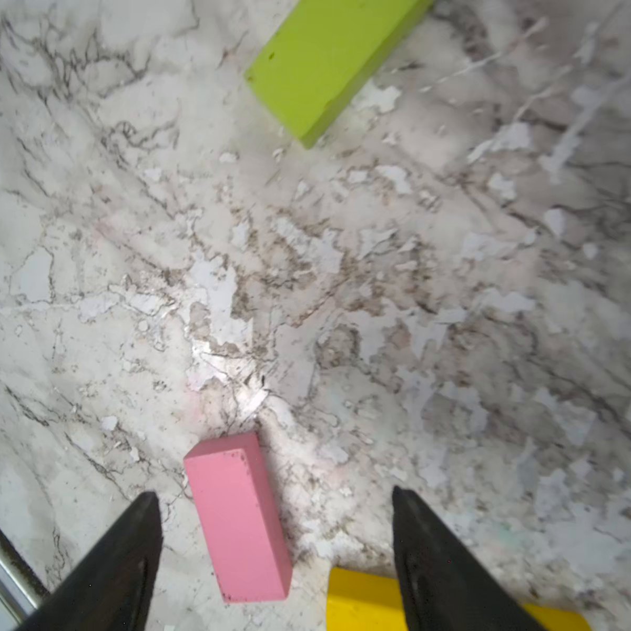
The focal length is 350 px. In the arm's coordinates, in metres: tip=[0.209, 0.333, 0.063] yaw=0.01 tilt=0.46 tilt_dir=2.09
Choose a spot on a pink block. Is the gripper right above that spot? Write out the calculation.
Pink block: at (236, 519)
Spot straight below the gripper: (300, 434)
Gap right in the picture ≈ -0.023 m
Gap up in the picture ≈ -0.030 m
Picture right, in the arm's axes = (cos(yaw), sin(yaw)) = (cos(0.01), sin(0.01)) = (1.000, 0.010)
Picture up, in the arm's axes = (-sin(yaw), cos(yaw)) = (-0.010, 1.000)
Move = gap right · picture right + gap up · picture up = -0.023 · (1.000, 0.010) + (-0.030) · (-0.010, 1.000) = (-0.023, -0.030) m
Target = tip + move = (0.209, 0.333) + (-0.023, -0.030) = (0.186, 0.303) m
Distance to move = √((-0.023)² + (-0.030)²) = 0.038 m
Lined up (within 0.02 m)? 0.038 ≥ 0.02, so no
